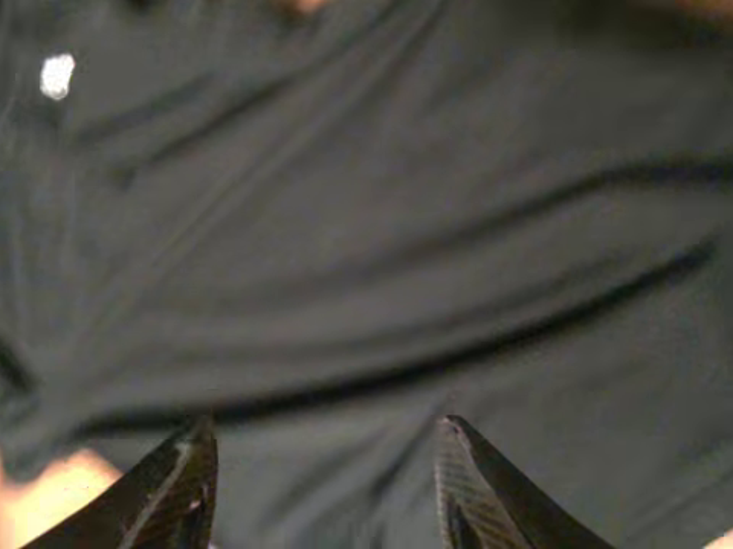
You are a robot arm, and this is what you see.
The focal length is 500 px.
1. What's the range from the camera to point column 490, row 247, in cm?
25.0
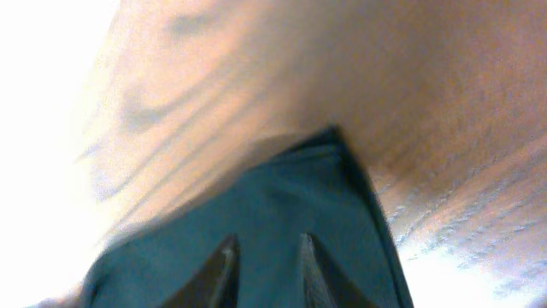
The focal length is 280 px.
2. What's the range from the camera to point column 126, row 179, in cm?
22.6
